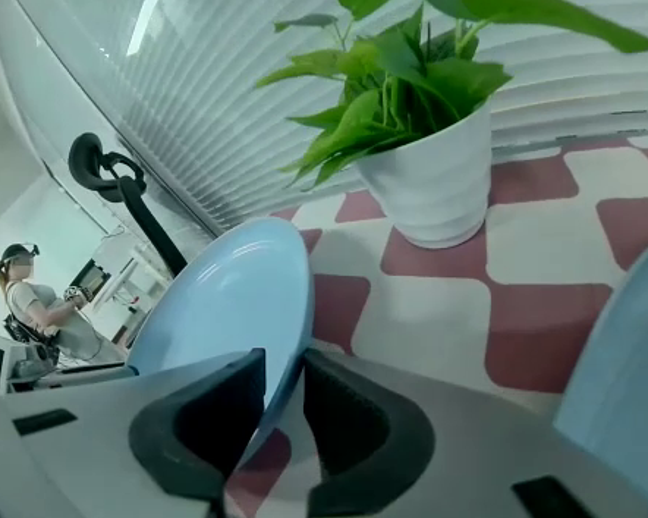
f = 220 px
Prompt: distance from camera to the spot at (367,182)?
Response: Around 6.0 inches.

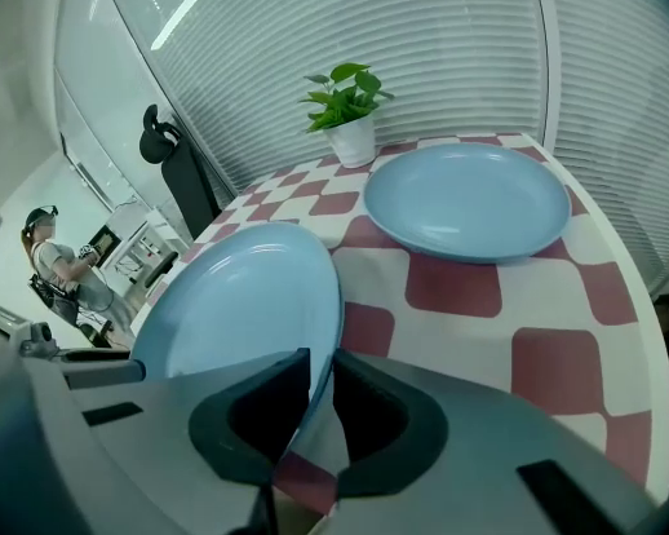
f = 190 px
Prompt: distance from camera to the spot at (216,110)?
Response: Around 18.7 inches.

